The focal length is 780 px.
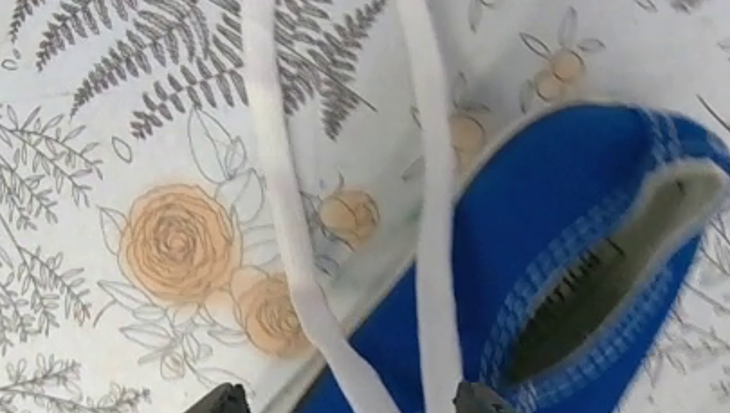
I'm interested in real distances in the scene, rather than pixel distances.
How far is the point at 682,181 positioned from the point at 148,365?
178 mm

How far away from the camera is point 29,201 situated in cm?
26.1

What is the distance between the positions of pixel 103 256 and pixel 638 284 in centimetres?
17.0

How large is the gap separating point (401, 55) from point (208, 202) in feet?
0.253

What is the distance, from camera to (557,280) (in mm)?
192

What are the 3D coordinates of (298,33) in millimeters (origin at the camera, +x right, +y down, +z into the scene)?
(-21, -53, 251)

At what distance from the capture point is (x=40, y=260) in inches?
10.29

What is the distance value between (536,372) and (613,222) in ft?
0.135

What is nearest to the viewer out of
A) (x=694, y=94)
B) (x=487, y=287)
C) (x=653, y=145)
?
(x=653, y=145)

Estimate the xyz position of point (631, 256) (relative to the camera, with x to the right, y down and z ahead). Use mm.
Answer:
(62, 12, 181)

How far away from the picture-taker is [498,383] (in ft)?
0.642

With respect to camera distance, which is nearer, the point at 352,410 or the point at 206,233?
the point at 352,410

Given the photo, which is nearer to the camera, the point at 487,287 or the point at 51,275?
the point at 487,287

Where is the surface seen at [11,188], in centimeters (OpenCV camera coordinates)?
(-11.8, -0.6, 26.1)

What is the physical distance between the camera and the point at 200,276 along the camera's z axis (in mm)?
257

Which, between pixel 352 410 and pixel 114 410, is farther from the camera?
pixel 114 410

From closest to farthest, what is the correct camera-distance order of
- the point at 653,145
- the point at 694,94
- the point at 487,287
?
1. the point at 653,145
2. the point at 487,287
3. the point at 694,94

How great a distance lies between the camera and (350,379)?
20.5cm

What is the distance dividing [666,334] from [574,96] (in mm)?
80

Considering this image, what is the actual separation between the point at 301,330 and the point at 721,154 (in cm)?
14.0

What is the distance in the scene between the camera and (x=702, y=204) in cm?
16.7

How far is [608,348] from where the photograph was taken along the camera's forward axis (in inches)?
7.34

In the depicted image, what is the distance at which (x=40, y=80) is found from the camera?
0.259 m
